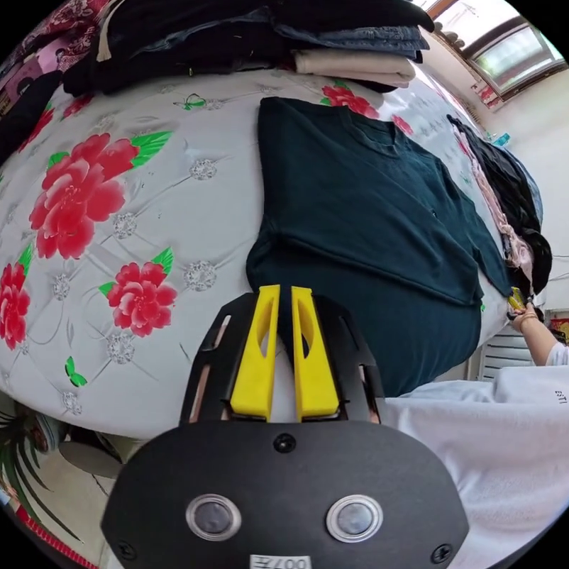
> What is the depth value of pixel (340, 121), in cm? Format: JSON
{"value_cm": 25.9}
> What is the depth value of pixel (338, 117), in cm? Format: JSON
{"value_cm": 26.0}
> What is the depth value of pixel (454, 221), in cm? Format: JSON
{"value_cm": 29.0}
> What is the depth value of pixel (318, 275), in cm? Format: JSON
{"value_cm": 20.5}
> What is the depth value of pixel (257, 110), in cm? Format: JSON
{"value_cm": 22.9}
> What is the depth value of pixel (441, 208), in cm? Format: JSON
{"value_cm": 28.9}
